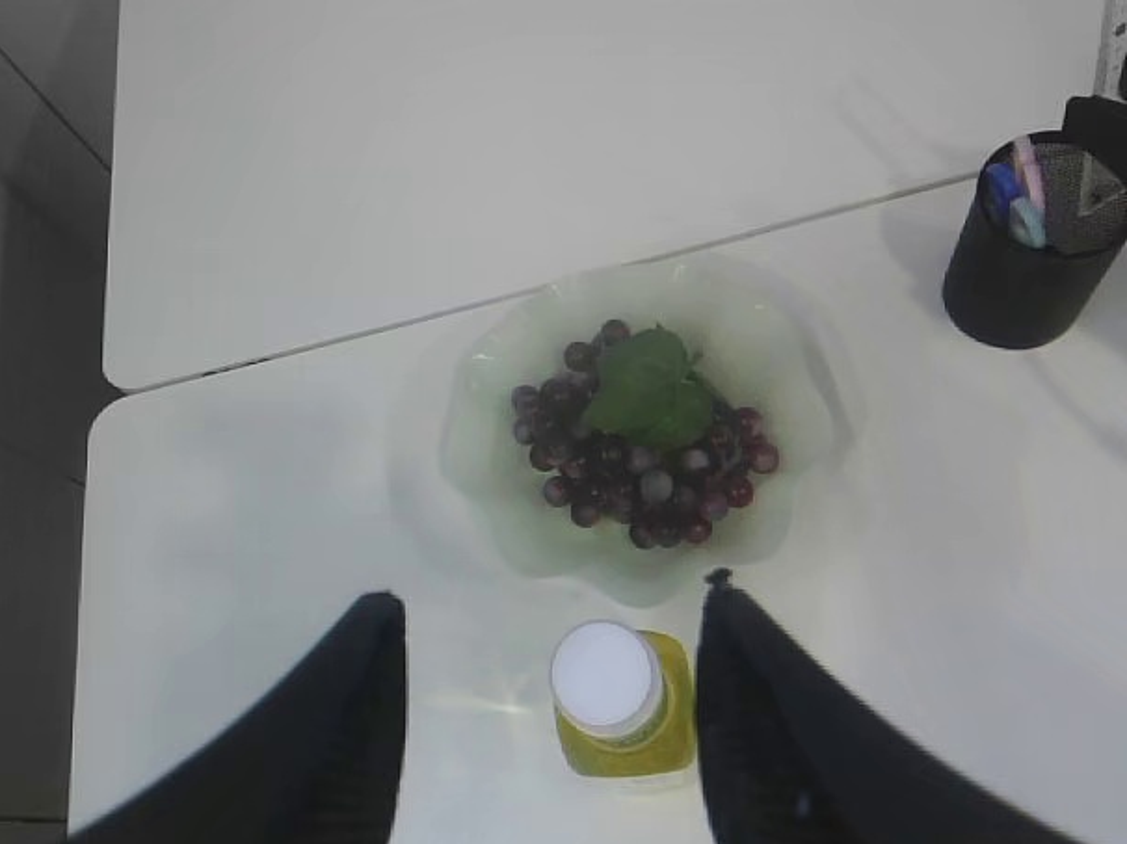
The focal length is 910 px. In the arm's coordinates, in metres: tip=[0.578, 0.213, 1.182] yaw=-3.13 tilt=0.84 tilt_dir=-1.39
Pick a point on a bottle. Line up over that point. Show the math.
Bottle: pixel (620, 698)
Spot straight below the gripper: (680, 817)
Error right in the image: about -0.012 m
Error up in the image: about 0.030 m
Image right, in the arm's axes = (cos(yaw), sin(yaw)) = (cos(-3.13), sin(-3.13)) = (-1.000, -0.012)
Image up, in the arm's axes = (-sin(yaw), cos(yaw)) = (0.012, -1.000)
Move = error right * image right + error up * image up = -0.012 * (-1.000, -0.012) + 0.030 * (0.012, -1.000) = (0.012, -0.030) m
Goal = tip + move = (0.578, 0.213) + (0.012, -0.030) = (0.590, 0.183) m
Length of the move = sqrt(0.012^2 + (-0.030)^2) = 0.032 m
Lined up to begin with (within 0.02 m)? 0.032 >= 0.02, so no
